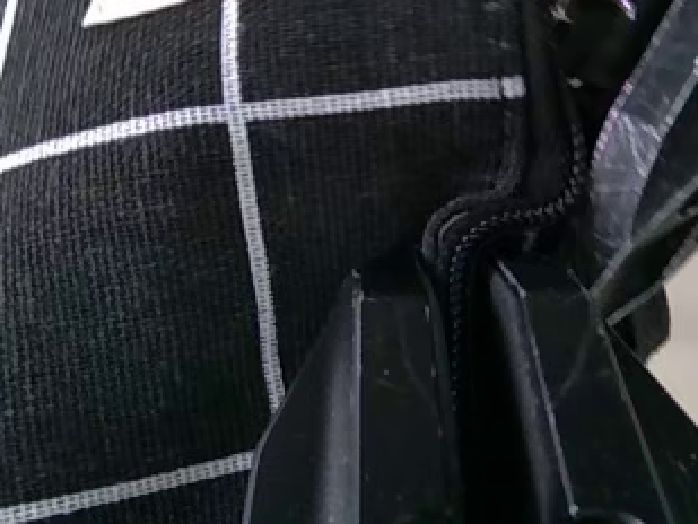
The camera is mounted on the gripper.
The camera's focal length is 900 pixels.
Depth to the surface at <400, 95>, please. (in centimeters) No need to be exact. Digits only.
10
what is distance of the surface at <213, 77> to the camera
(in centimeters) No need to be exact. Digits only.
11
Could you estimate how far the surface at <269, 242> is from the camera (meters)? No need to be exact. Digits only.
0.10
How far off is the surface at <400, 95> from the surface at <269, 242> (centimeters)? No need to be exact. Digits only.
2
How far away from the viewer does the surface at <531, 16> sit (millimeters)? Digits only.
100
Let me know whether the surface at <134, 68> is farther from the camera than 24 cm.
No
